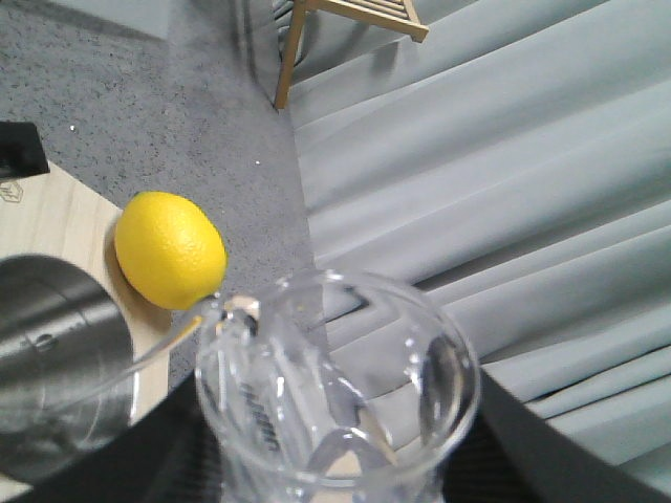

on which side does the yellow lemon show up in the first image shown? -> left
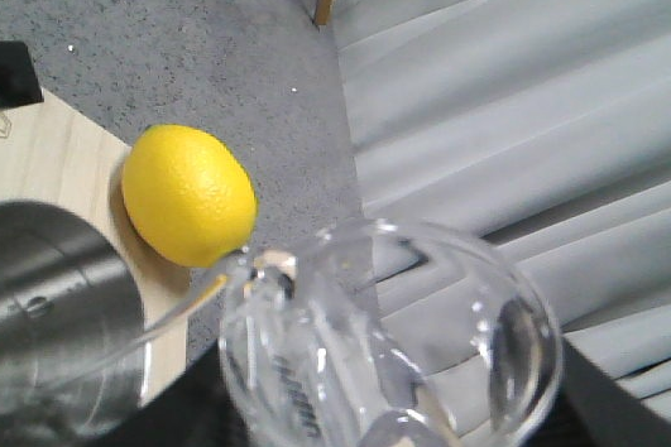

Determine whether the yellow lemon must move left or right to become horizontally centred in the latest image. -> right
